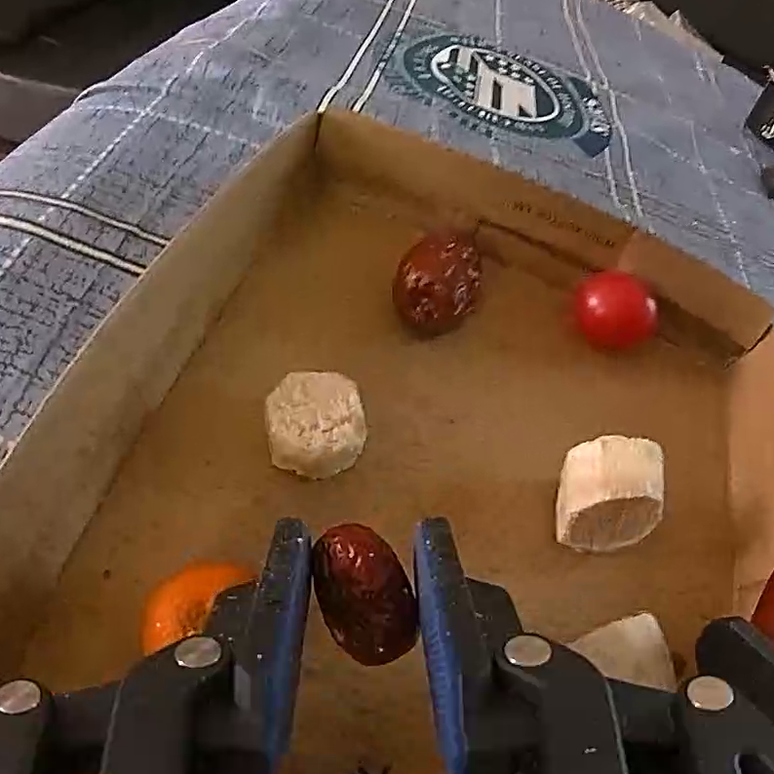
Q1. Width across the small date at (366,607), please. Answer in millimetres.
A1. Around 18 millimetres

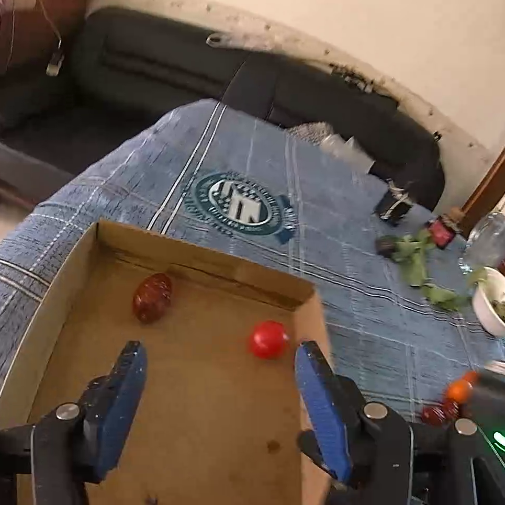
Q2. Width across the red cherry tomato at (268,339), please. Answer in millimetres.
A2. Around 30 millimetres

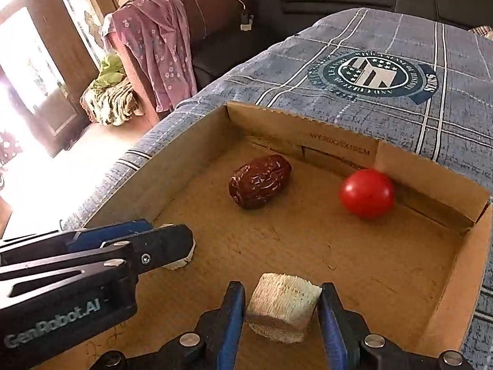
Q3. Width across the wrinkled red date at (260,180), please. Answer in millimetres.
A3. Around 28 millimetres

